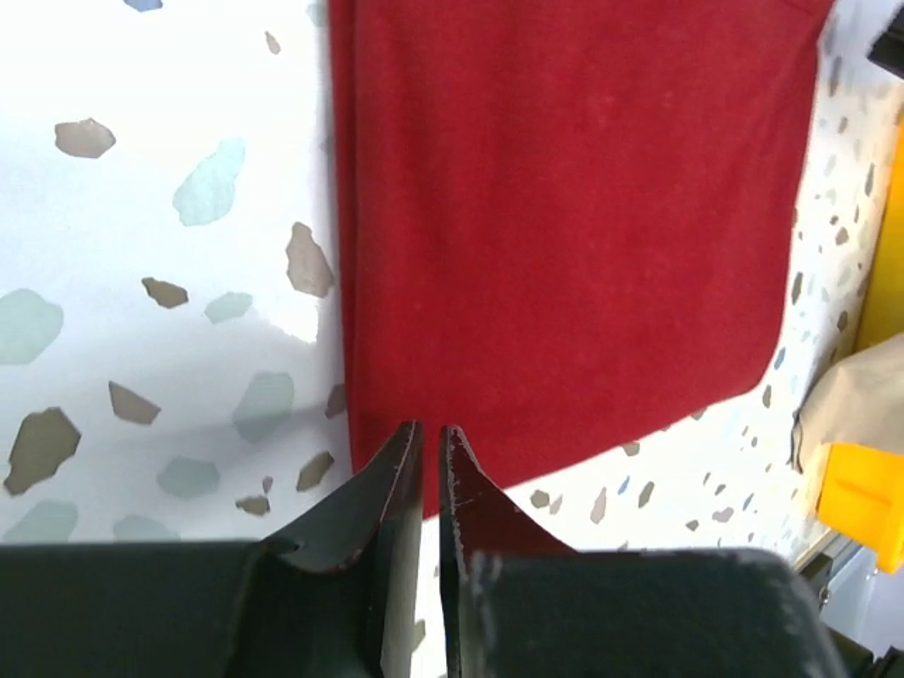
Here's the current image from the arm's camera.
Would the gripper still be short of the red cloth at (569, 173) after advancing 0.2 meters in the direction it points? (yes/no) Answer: no
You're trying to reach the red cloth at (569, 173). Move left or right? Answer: right
